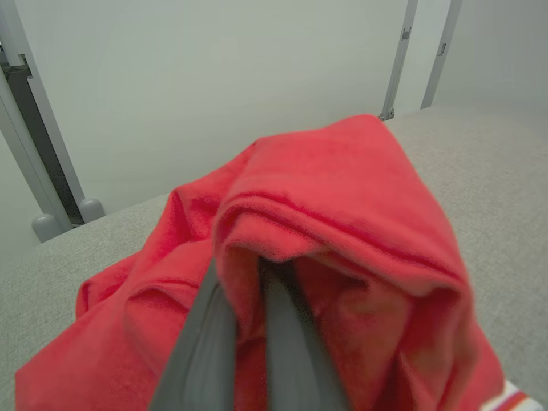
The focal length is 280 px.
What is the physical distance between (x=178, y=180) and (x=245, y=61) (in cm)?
30.1

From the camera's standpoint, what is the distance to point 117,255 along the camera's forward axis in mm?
237

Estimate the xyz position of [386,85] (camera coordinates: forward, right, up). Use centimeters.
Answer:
(100.8, 39.6, 42.7)

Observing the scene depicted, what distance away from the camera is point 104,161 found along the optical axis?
49.6 centimetres

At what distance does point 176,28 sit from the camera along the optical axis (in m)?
0.469

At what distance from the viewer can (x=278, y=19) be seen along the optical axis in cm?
59.7

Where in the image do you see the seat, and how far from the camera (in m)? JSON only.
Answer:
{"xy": [518, 199], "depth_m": 0.315}

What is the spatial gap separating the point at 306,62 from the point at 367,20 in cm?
24.8

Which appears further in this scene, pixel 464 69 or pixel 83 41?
pixel 464 69

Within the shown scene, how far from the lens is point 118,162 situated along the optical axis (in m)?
0.514

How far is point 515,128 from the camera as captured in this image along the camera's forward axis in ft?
1.730

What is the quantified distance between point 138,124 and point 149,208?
0.271 m

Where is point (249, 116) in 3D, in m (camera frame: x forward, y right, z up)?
(0.670, -0.062, 0.216)

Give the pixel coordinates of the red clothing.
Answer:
[336, 188]

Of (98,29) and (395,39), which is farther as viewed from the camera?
(395,39)

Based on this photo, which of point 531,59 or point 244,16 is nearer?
point 244,16

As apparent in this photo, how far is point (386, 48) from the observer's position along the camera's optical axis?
90.1 cm

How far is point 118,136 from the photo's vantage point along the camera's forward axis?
490mm

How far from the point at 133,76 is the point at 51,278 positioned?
14.92 inches
